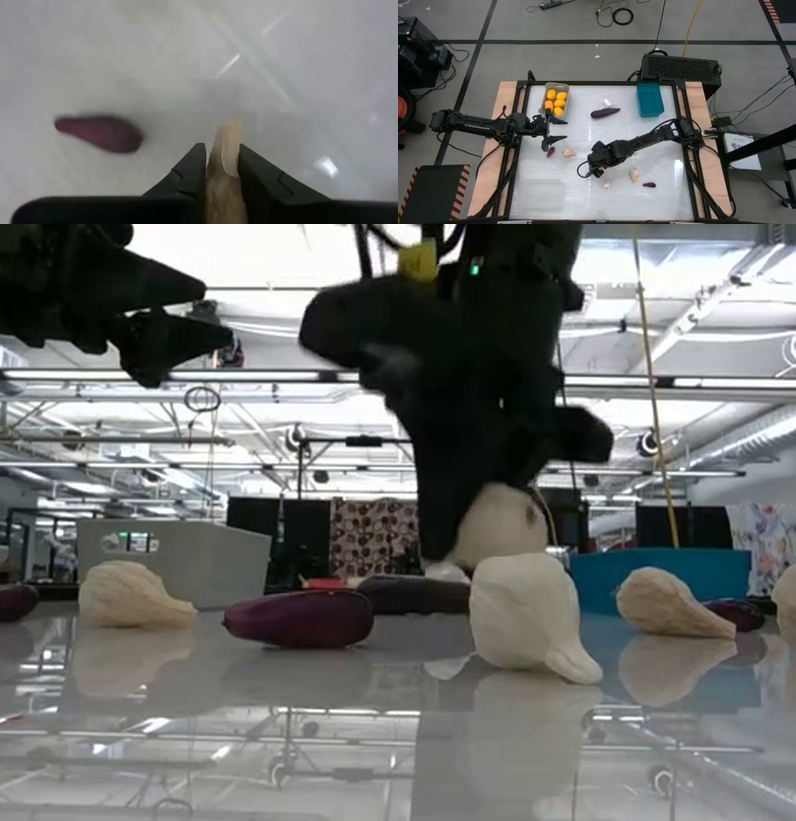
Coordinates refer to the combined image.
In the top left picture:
Question: What is the depth value of point (8, 185)? No need to be exact.
Answer: Maybe 17 cm.

Question: Which of these is closer to the viewer: the pale garlic at pixel (223, 174) or point (113, 38)?
Answer: The pale garlic at pixel (223, 174) is closer.

Question: Work out how far point (261, 17) is from the camera's viewpoint. No need to be exact.
Answer: The depth is 14 cm.

Question: How far back from the lens is point (316, 19)? No need to be exact.
Answer: Its depth is about 14 cm.

Question: Please tell me the depth of point (295, 92) as seen from the camera. No need to be exact.
Answer: 14 cm from the camera.

